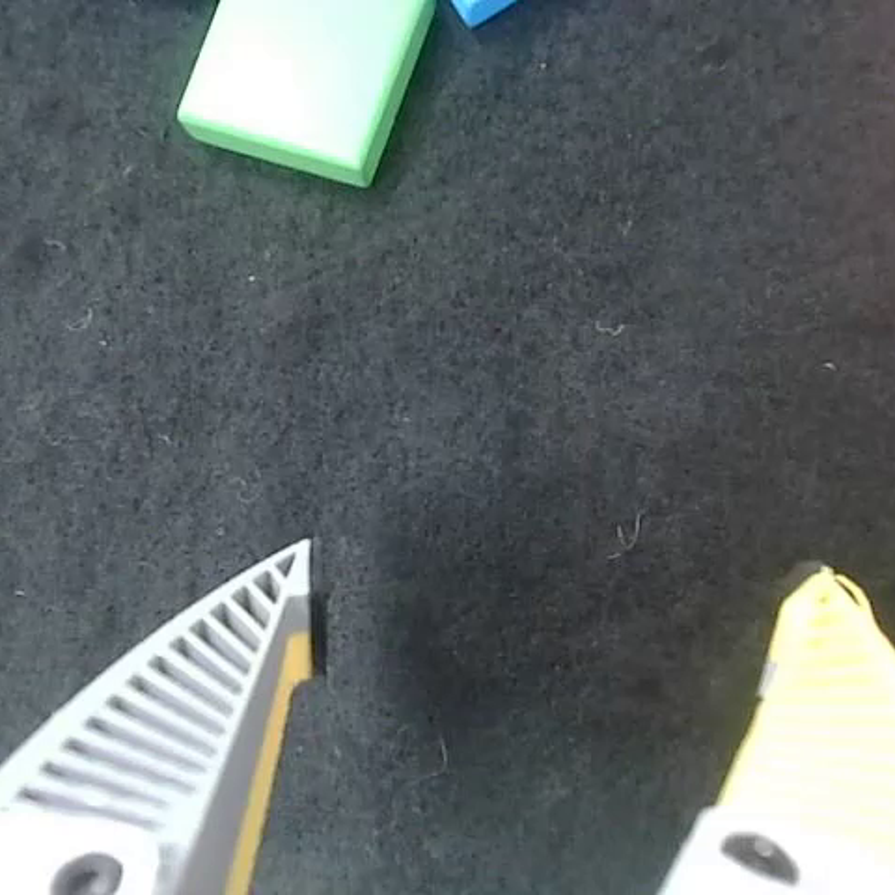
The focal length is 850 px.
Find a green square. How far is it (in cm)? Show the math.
Position in the image: (310, 84)
Edges: (205, 36), (403, 97)
Size in the image = √((403 - 205)² + (97 - 36)²) = 207 px
Physical size ≈ 3.6 cm
Distance = focal length · physical size / size in the image = 850 · 3.6 / 207 = 14.8 cm
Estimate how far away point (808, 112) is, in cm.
13.4
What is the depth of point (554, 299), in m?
0.138
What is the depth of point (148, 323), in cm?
15.2
